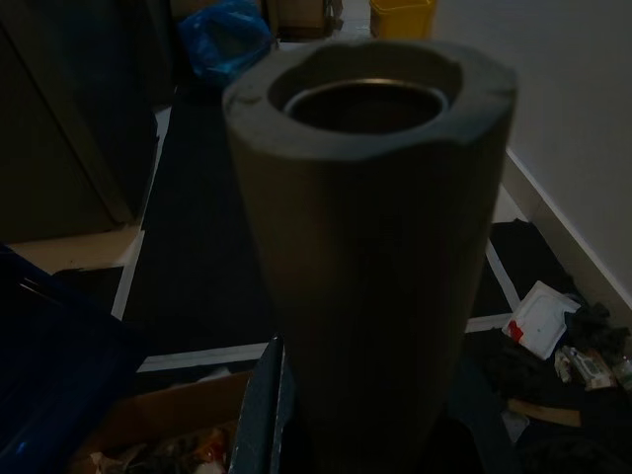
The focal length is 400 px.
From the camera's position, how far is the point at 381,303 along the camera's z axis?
45 mm

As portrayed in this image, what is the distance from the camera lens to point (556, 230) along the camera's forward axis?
1006 mm

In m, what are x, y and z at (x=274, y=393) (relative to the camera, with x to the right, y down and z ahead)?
(-0.007, 0.028, 0.070)

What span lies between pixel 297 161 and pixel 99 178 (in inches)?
42.30

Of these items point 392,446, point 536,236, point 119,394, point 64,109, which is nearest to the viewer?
point 392,446

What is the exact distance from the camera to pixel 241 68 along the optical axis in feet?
4.926

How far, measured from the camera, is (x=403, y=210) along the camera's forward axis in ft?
0.130

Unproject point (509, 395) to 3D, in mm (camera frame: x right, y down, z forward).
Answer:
(377, 312, 776)

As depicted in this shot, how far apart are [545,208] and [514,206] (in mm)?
108

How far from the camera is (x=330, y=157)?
3.8cm

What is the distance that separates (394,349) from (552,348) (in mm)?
947

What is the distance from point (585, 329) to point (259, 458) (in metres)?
0.945

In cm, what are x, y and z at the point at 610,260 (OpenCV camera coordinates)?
(63.8, 5.7, 86.3)

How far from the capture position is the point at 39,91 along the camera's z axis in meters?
0.806

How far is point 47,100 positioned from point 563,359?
117.6 centimetres

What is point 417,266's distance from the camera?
0.141 ft

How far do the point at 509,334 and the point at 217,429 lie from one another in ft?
2.039

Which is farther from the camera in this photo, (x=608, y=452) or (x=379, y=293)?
(x=608, y=452)

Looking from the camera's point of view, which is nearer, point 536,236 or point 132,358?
point 132,358

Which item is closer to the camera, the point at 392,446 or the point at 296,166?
the point at 296,166

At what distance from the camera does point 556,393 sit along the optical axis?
0.783 metres

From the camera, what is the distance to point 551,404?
76.9cm

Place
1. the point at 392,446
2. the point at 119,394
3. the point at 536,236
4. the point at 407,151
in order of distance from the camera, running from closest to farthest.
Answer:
the point at 407,151 < the point at 392,446 < the point at 119,394 < the point at 536,236
